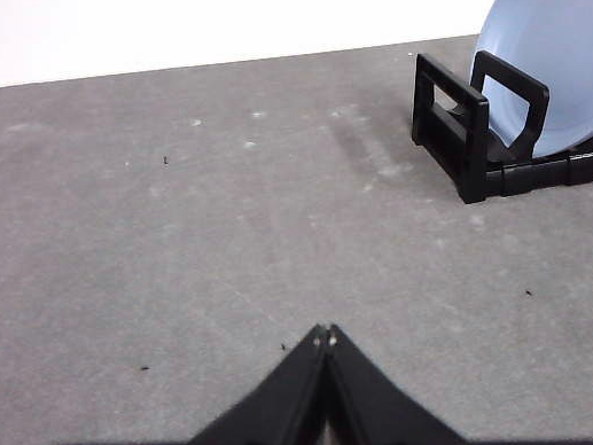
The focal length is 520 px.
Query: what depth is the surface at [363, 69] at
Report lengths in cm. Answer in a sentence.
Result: The surface at [363, 69] sits 64.8 cm from the camera.
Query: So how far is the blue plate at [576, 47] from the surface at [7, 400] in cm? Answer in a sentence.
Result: The distance of the blue plate at [576, 47] from the surface at [7, 400] is about 43.6 cm.
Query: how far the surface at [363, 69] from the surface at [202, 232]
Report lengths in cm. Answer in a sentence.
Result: The actual distance between the surface at [363, 69] and the surface at [202, 232] is close to 37.0 cm.
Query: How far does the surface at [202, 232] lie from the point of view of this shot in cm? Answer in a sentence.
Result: The surface at [202, 232] has a depth from the camera of 37.3 cm.
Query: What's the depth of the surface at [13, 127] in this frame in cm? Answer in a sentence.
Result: As far as I can tell, the surface at [13, 127] is 56.0 cm from the camera.
